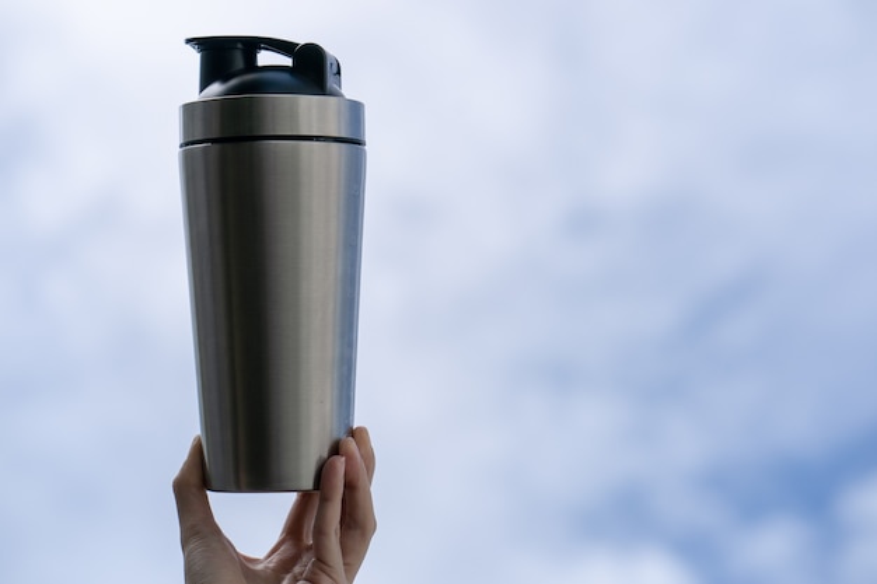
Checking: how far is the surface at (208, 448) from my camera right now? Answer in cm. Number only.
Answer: 89.1
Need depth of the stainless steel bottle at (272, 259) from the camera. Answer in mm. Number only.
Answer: 862
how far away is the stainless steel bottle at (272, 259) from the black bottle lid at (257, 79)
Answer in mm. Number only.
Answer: 90
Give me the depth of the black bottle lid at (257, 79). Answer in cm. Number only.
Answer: 86.6
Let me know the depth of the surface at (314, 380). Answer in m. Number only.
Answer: 0.880
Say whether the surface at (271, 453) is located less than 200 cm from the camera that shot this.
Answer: yes
